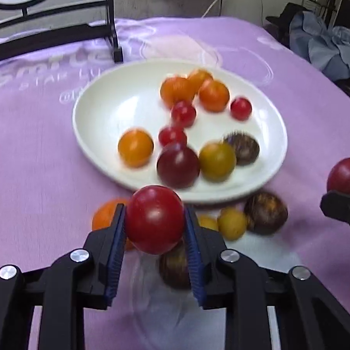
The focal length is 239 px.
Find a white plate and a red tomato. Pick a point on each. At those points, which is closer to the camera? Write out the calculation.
White plate: pixel (111, 107), depth ≈ 30.7 cm
Red tomato: pixel (155, 223), depth ≈ 9.9 cm
Compare the depths: 9.9 < 30.7
Answer: red tomato
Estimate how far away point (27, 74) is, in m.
0.38
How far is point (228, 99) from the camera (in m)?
0.30
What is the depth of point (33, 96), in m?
0.33
